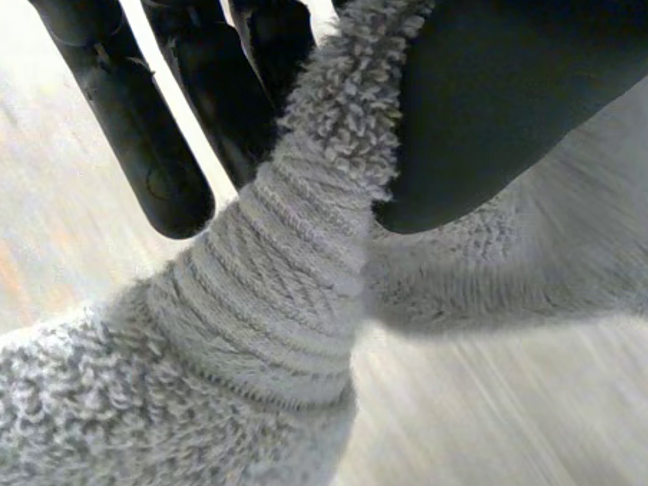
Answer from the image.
The spot at 124,248 has a depth from the camera of 57 cm.
The picture puts the spot at 85,275 at a depth of 56 cm.
Between the spot at 572,405 and the spot at 370,417, the distance is 20 cm.
From the viewpoint of this photo, the spot at 399,455 is 54 cm away.
The camera sees the spot at 370,417 at a depth of 54 cm.
The Euclidean distance from the spot at 546,422 to the spot at 85,275 measures 47 cm.
The segment joining the spot at 124,248 and the spot at 608,409 has a length of 51 cm.
